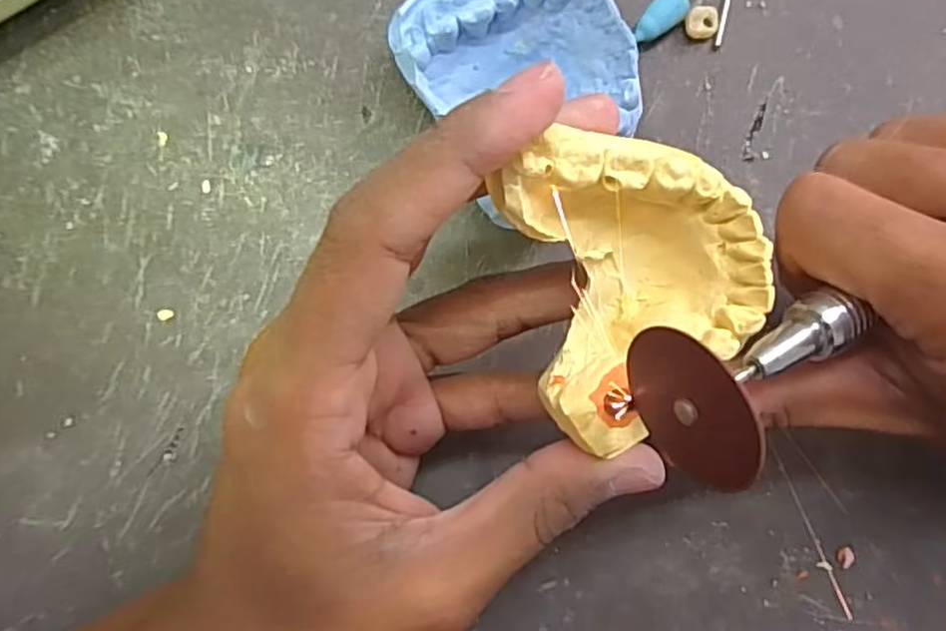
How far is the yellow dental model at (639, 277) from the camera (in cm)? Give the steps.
Edges: (607, 133), (607, 458)
Actual span ≈ 6.9 cm
Span in pixels = 458 − 133 = 325 px
Focal length ≈ 710 px
Depth = focal length × actual span ÷ span in pixels = 710 × 6.9 ÷ 325 = 15.1 cm
